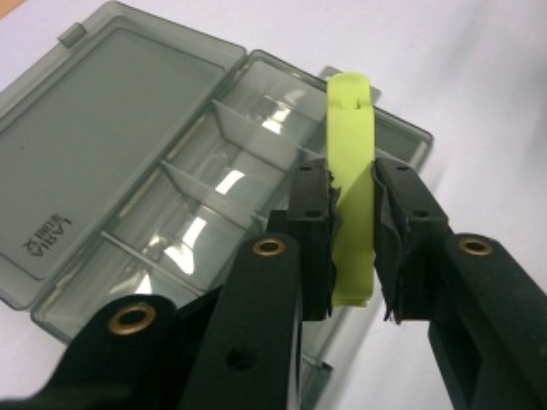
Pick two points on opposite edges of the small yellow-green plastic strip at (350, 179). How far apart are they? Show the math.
Actual size ≈ 6.3 cm
Edge pixels: (350, 74), (350, 304)
Size in the image = 304 - 74 = 230 px
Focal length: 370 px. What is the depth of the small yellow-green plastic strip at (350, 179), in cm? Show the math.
Distance = focal length * actual size / size in the image = 370 * 6.3 / 230 = 10.1 cm
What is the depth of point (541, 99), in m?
0.297
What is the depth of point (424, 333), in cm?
22.2
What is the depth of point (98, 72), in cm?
27.2
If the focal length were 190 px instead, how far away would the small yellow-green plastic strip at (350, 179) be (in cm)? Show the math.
Distance = focal length * actual size / size in the image = 190 * 6.3 / 230 = 5.2 cm
